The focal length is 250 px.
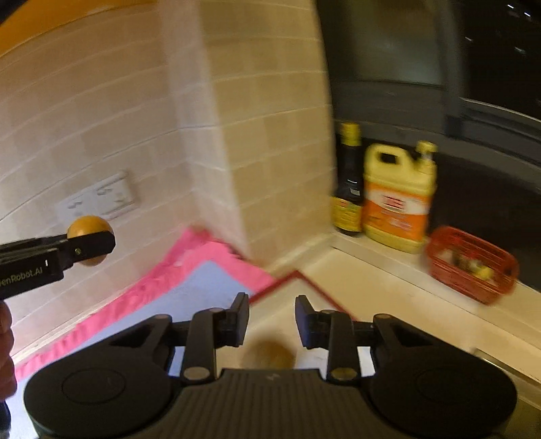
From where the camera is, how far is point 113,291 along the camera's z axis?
51.5cm

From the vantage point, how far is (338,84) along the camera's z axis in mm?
489

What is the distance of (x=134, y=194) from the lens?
0.483 m

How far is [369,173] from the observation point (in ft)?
1.626

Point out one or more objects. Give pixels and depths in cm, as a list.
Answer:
- pink-edged mat (216,270): 52.7 cm

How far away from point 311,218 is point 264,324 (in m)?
0.272

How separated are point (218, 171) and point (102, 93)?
1.004ft

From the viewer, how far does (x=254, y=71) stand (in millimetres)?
356

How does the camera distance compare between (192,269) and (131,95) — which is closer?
(131,95)

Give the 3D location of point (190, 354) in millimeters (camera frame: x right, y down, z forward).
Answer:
(-24, 33, 65)

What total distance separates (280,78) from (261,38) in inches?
3.42

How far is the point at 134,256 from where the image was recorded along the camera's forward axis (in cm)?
53.0

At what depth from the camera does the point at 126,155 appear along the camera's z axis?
44.1 centimetres

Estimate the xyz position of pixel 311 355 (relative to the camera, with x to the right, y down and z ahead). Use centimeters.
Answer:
(6.2, 18.0, 36.3)

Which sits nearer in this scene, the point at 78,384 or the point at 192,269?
the point at 78,384

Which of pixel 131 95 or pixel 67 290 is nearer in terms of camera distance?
pixel 131 95

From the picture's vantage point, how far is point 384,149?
1.520ft

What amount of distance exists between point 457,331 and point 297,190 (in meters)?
0.441
